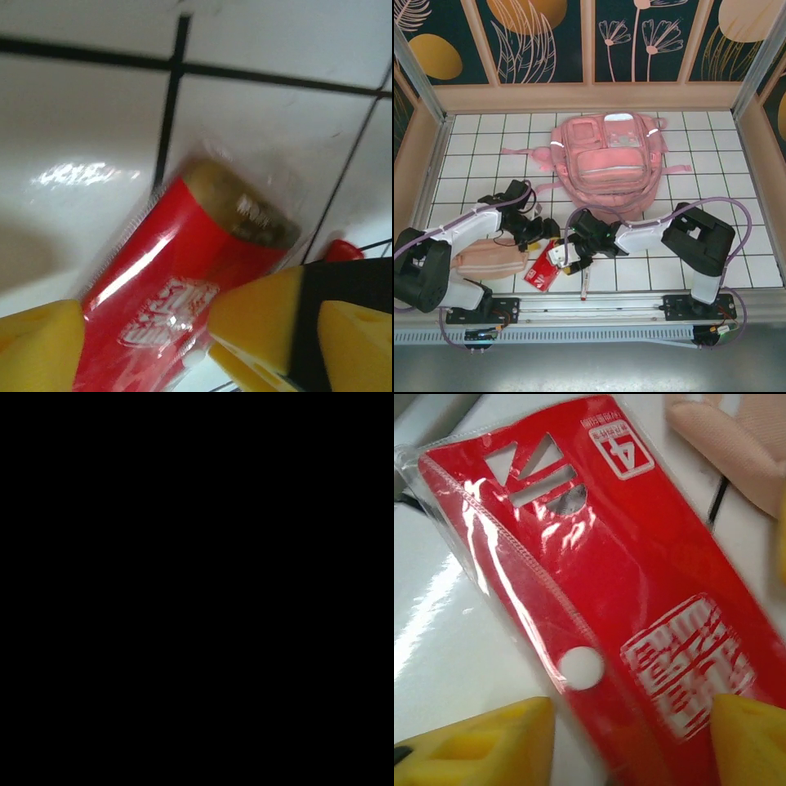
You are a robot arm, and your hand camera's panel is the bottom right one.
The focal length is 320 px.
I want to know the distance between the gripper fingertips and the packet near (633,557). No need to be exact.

approximately 2 in

